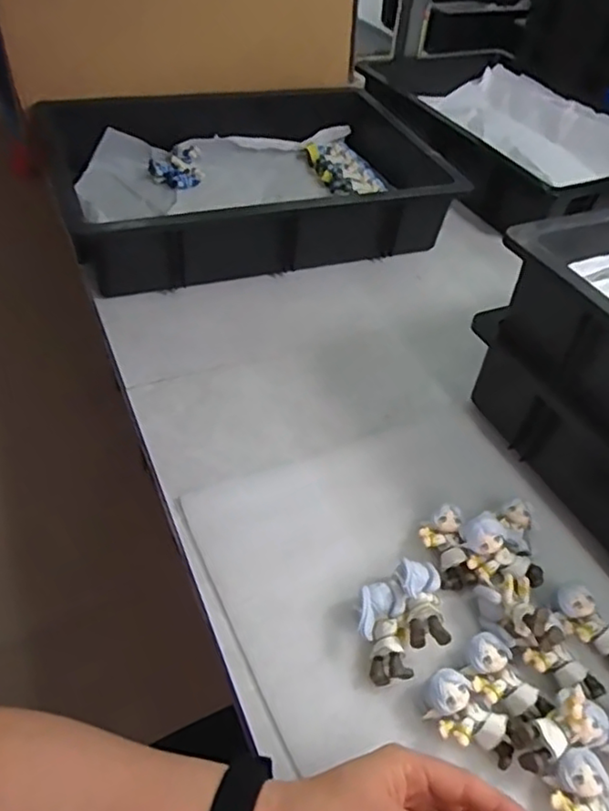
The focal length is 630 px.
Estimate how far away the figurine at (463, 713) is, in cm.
38.3
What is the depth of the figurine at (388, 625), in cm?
42.1
